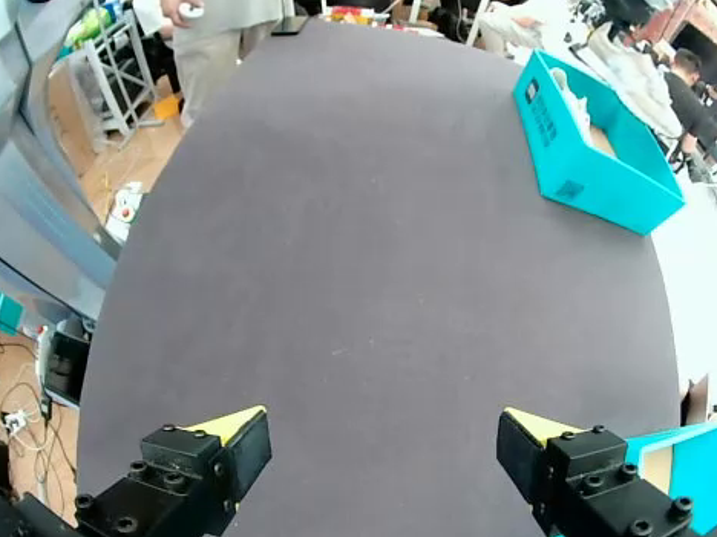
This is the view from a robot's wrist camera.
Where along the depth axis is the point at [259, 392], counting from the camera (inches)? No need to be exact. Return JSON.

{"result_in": 13}

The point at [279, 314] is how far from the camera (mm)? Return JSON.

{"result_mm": 366}

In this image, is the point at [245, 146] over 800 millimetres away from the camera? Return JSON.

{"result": false}

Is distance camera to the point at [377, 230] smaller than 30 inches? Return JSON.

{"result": true}

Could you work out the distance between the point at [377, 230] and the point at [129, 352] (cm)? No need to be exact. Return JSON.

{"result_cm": 37}

